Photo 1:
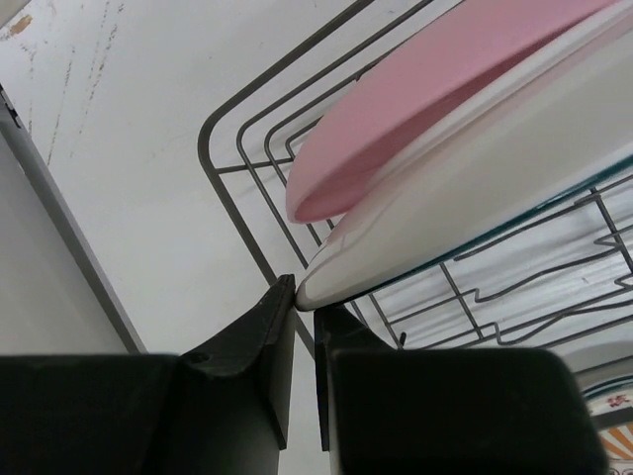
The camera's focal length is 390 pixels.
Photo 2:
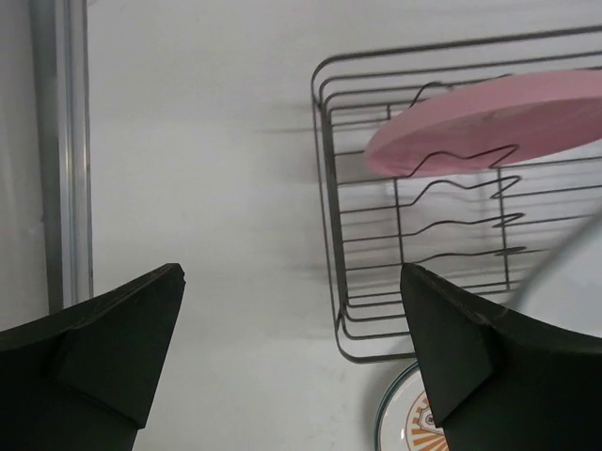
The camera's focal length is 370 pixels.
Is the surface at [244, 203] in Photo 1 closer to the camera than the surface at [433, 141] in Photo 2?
nope
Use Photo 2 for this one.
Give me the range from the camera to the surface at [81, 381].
~8.3 cm
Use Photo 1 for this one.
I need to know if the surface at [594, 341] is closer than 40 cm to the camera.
yep
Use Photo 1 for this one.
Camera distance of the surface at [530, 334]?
~30.9 cm
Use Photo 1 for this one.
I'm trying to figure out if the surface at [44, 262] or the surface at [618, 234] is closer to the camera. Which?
the surface at [618, 234]
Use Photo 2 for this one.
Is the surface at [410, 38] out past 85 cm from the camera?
nope
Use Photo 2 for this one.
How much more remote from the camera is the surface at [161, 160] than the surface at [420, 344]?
~27.1 cm
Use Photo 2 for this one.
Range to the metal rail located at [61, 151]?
~41.9 cm
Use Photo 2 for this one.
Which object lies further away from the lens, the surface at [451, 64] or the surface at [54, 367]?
the surface at [451, 64]
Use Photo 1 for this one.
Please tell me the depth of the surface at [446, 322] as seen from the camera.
~32.5 cm
